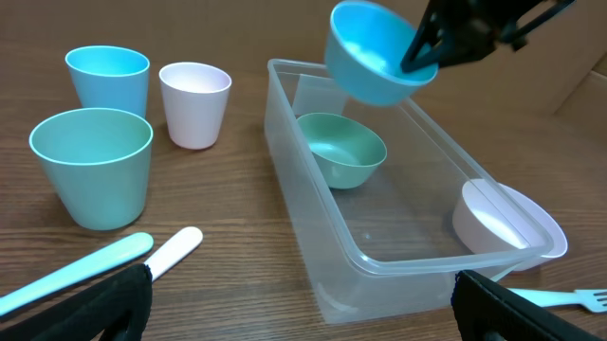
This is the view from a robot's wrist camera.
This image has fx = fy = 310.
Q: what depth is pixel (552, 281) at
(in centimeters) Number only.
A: 35.3
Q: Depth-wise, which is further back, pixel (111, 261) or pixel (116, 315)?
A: pixel (111, 261)
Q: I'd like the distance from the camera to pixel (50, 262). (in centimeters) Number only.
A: 23.0
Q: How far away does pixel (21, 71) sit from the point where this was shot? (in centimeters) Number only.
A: 41.2
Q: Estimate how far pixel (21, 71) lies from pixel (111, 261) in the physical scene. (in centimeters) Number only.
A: 35.8
